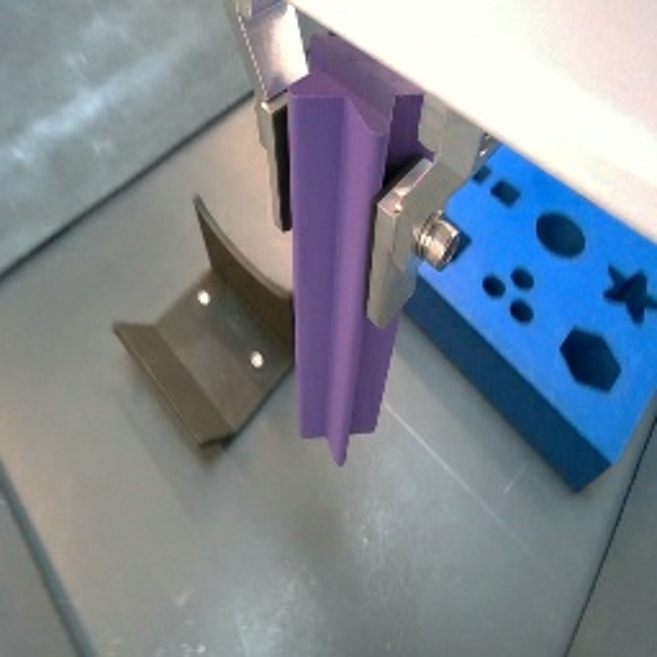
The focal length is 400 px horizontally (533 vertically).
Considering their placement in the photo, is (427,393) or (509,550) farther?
(427,393)

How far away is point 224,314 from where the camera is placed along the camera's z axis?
376 millimetres

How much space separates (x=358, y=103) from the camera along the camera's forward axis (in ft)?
0.375

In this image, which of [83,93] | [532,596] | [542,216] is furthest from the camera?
[83,93]

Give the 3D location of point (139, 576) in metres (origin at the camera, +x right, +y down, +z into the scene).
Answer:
(-0.131, 0.135, 0.287)

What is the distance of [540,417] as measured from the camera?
301 millimetres

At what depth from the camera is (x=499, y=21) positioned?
2.55 inches

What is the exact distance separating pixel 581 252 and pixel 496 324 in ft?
0.368

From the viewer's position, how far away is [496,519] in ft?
0.986

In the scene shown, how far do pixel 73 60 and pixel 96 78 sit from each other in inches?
0.95

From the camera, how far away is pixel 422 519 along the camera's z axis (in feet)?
0.988

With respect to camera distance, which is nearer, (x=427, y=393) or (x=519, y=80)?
(x=519, y=80)

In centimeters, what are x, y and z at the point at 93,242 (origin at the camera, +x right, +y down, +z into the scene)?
(-24.4, -6.9, 42.6)

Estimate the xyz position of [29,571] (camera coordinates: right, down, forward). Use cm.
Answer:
(-20.5, 12.8, 27.8)

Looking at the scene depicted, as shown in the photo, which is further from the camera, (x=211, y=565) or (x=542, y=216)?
(x=542, y=216)

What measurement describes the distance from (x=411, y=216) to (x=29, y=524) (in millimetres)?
342

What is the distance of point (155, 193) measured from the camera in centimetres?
45.7

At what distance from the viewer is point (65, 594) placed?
0.927ft

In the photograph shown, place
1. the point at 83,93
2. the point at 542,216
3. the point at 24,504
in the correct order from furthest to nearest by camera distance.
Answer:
1. the point at 83,93
2. the point at 542,216
3. the point at 24,504

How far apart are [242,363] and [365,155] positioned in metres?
0.261

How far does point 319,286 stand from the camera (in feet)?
0.503

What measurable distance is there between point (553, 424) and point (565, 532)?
0.062 m

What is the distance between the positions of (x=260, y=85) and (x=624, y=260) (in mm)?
354
